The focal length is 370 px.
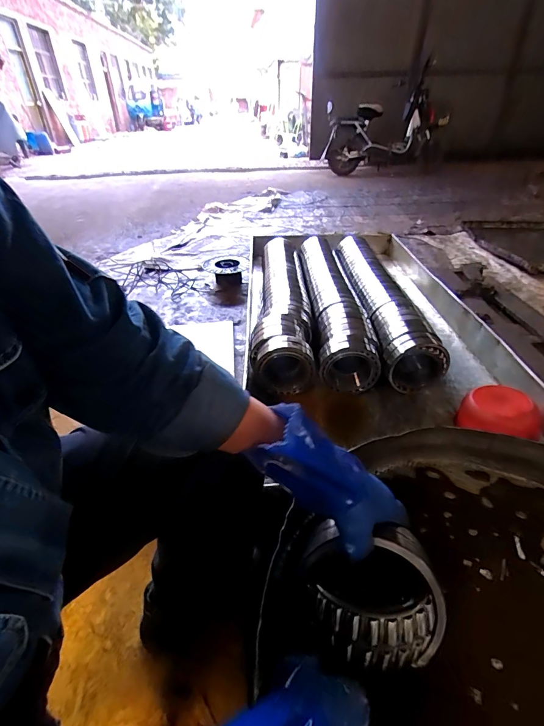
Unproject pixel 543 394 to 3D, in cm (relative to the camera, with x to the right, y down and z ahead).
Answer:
(56.8, 6.6, 78.1)

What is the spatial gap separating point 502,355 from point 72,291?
951 mm

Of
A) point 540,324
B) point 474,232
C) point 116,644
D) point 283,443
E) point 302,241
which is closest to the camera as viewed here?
point 283,443

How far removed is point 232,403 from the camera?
1.184ft

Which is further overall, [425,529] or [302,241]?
[302,241]

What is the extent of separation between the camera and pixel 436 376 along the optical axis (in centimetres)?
93.7

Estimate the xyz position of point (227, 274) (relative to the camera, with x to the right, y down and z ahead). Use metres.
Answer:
(-0.200, -0.395, 1.659)

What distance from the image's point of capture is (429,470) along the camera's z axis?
0.568 m

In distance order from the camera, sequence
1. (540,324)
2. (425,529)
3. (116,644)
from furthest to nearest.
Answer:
1. (540,324)
2. (116,644)
3. (425,529)

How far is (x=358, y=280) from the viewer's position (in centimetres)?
121.0

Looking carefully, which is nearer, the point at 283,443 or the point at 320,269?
the point at 283,443

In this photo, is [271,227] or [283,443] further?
[271,227]

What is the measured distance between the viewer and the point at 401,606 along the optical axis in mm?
373

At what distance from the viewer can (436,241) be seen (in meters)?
1.974

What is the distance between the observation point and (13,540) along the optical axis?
218 mm

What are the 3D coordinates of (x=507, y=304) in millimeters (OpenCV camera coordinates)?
(789, -197, 1247)

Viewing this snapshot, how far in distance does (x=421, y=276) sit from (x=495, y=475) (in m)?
0.920

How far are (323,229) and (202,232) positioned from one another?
750 mm

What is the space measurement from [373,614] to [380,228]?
7.263 feet

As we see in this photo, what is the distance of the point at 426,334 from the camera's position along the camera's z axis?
88.6 cm

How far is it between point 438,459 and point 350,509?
0.275 metres

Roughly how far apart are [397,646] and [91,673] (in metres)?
0.543

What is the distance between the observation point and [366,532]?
387 millimetres
